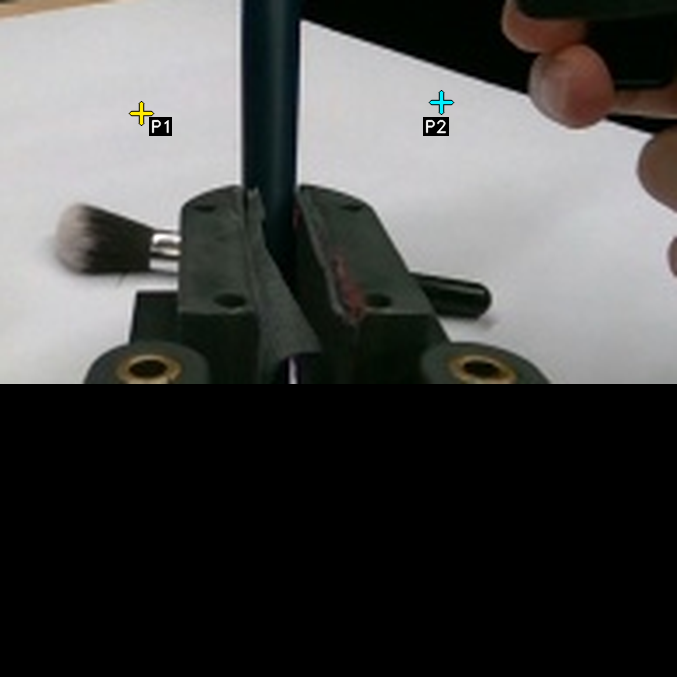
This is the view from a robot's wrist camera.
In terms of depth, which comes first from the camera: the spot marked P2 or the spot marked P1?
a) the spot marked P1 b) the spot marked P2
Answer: a
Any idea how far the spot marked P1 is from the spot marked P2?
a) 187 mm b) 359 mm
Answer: a
